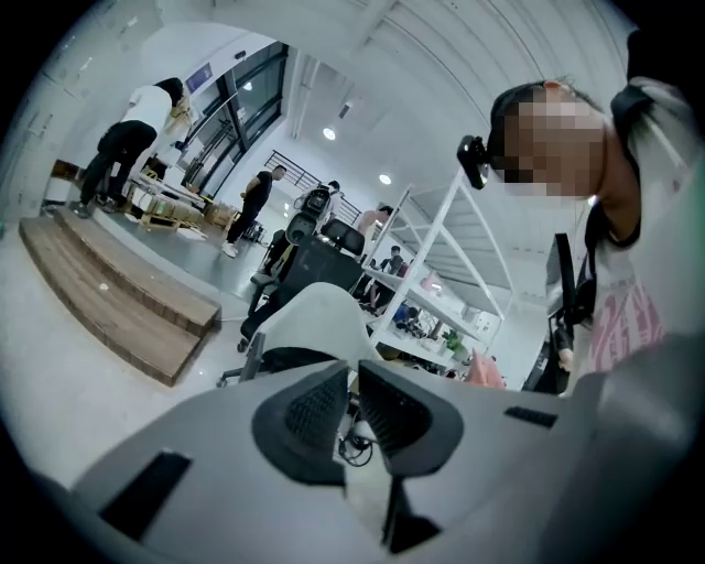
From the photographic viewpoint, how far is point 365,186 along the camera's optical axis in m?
6.74

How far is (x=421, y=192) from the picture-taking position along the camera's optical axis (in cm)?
132.4

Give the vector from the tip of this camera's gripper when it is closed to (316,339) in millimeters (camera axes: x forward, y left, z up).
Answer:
(509, 152, -183)

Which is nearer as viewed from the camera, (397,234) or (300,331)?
(300,331)

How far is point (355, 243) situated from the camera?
4.036 ft

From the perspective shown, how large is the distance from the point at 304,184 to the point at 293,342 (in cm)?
691.4

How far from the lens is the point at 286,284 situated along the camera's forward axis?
1092 millimetres

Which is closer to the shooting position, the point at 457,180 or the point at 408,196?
the point at 457,180

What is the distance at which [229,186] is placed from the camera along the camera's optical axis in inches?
160.89

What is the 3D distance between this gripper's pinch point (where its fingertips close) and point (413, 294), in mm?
1055

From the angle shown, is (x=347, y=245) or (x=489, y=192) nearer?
(x=347, y=245)

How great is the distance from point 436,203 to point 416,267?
0.83 metres

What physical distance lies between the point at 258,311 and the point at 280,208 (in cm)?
614.8

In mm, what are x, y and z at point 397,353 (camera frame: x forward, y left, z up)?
(1280, -361, -610)

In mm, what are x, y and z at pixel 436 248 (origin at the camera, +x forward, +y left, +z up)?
(1270, -686, 257)

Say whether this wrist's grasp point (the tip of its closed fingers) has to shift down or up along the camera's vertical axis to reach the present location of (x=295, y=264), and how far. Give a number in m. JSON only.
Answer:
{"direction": "up", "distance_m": 0.155}

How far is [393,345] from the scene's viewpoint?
101.4 cm

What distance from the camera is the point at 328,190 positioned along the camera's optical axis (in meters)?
1.87

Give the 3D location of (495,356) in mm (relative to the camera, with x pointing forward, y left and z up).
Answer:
(3879, -4329, -2356)

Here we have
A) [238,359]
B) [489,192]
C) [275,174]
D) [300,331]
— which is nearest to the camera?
[300,331]

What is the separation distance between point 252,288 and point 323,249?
967 millimetres

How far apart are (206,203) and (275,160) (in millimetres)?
3448

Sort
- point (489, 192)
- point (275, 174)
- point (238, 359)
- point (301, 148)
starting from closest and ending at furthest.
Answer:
point (238, 359) → point (489, 192) → point (275, 174) → point (301, 148)

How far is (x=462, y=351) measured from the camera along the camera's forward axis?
1.86 metres

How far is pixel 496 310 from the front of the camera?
159.8 cm

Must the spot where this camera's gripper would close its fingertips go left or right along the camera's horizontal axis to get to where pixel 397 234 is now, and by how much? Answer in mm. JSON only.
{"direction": "right", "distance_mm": 387}

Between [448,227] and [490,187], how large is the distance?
108.7 cm
